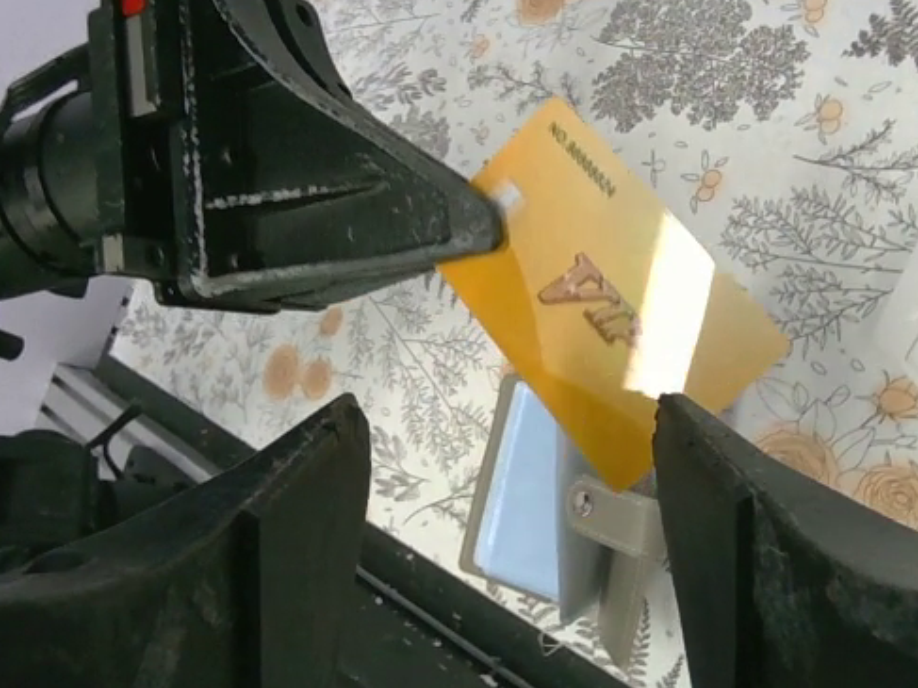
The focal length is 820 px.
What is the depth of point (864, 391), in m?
0.324
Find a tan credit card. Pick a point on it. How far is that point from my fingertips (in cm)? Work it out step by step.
Where the fingertips would meet: pixel (510, 413), depth ≈ 14.9 cm
Tan credit card: pixel (604, 302), depth ≈ 19.2 cm
Forward = object depth - fingertip depth = 19.2 - 14.9 = 4.3 cm
Right of the fingertips ≈ 2.2 cm
Down from the fingertips ≈ -2.1 cm
Total distance = √(forward² + right² + down²) = √(4.3² + 2.2² + (-2.1)²) = 5.3 cm
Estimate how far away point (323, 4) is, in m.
0.661
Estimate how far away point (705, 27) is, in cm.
41.9
